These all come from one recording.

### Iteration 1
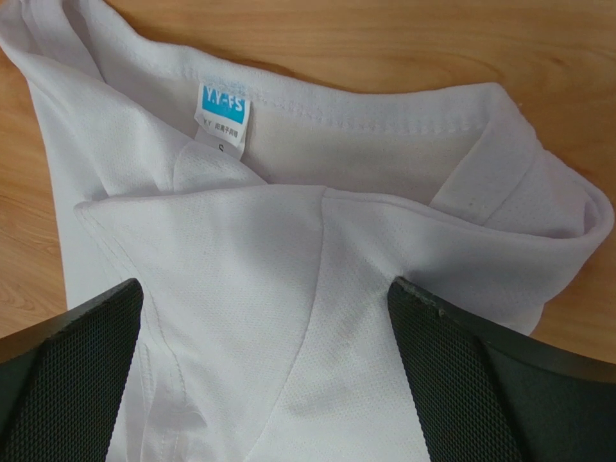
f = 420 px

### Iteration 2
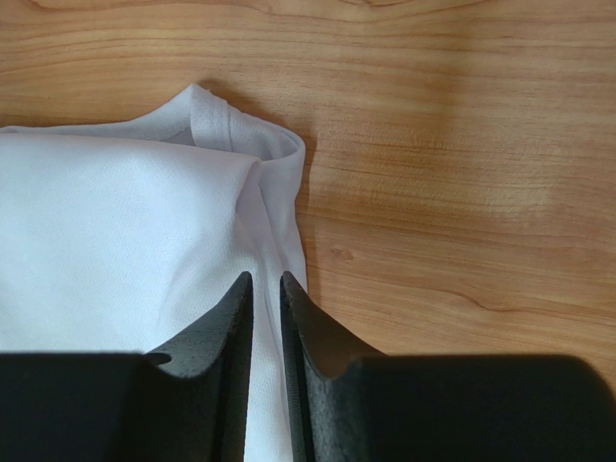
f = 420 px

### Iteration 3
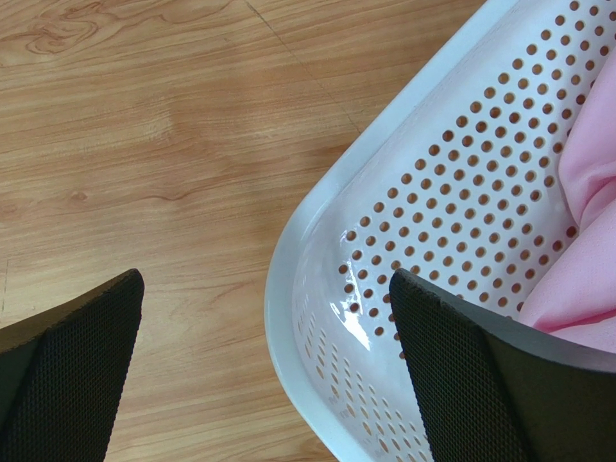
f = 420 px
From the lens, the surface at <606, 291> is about 23 cm away.
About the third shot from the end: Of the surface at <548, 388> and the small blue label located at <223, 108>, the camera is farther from the small blue label located at <223, 108>.
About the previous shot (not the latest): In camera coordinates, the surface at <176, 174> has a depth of 15 cm.
